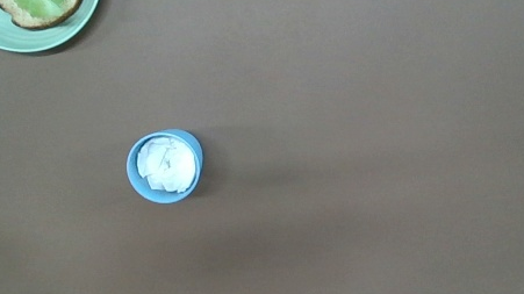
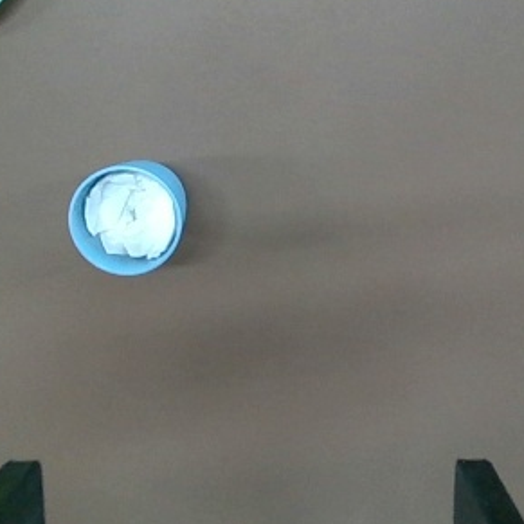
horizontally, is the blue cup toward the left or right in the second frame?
Left.
